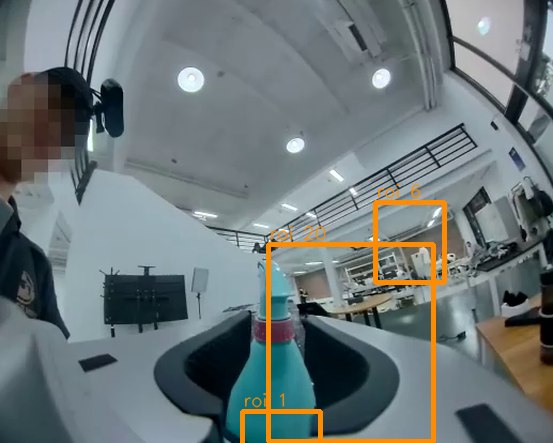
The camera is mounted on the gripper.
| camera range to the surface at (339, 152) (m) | 4.93 |
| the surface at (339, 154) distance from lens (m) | 4.94 |
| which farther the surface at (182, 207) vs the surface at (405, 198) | surface at (182, 207) |
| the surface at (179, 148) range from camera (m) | 4.03 |
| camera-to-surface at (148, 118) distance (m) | 3.05 |
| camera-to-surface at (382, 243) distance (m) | 4.88 |
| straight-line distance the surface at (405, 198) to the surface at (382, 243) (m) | 2.42 |
